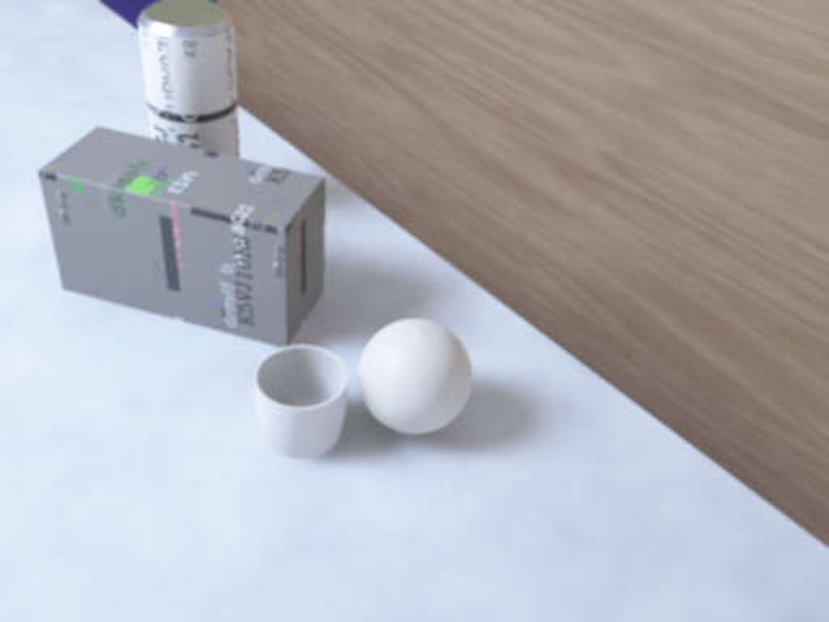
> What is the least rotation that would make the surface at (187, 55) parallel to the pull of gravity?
Roughly 0°
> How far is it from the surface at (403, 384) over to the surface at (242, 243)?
Roughly 11.6cm
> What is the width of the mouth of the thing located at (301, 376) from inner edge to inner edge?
Roughly 4.2cm
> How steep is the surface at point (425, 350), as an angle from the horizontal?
Roughly 22°
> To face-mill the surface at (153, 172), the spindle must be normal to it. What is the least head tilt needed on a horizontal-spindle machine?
Roughly 90°
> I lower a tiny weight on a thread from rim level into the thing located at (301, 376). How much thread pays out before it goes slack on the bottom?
Roughly 3.1cm
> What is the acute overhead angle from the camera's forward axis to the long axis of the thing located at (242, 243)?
Roughly 77°
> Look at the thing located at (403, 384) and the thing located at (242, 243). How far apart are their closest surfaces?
Roughly 5.5cm
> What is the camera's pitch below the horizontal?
Roughly 39°
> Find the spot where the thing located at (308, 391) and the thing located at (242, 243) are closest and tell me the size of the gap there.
Roughly 3.9cm
